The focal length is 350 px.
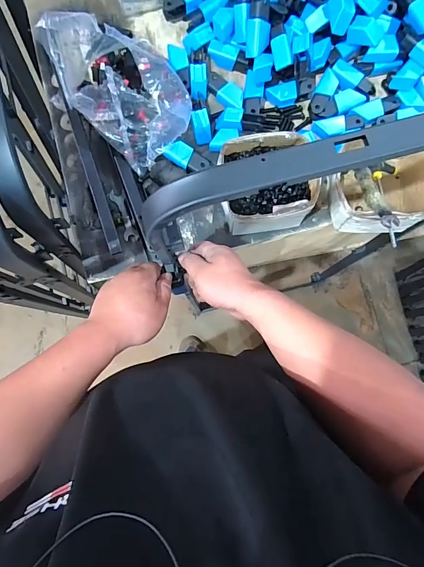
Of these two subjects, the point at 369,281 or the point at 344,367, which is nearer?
the point at 344,367

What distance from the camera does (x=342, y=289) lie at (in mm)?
1371

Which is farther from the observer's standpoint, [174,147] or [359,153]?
[174,147]

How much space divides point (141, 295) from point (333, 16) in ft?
1.848

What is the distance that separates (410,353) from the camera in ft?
4.407

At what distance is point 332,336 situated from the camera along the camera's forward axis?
0.364 m

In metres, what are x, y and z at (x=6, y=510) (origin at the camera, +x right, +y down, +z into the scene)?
(-0.155, 0.171, 0.265)

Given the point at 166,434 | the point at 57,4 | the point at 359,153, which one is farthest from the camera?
the point at 57,4

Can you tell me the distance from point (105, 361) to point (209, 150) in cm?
41.7

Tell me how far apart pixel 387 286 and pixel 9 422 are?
1357 millimetres

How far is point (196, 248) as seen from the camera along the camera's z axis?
0.492 metres

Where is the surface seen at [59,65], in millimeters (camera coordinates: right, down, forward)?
(-253, -359, 578)

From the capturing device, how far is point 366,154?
32.0 cm

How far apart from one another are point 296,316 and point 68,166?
0.502 m

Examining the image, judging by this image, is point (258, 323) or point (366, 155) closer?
point (366, 155)

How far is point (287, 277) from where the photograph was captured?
1.382 metres

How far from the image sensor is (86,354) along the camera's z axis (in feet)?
1.256

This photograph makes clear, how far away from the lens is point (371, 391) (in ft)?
1.068

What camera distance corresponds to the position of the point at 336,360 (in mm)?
352

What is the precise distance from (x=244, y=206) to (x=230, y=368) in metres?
0.311

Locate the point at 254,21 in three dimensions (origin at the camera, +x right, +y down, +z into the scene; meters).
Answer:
(0.071, -0.435, 0.589)

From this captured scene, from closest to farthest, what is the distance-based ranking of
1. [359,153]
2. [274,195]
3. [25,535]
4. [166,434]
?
[25,535]
[166,434]
[359,153]
[274,195]

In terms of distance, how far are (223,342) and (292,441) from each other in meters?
1.066
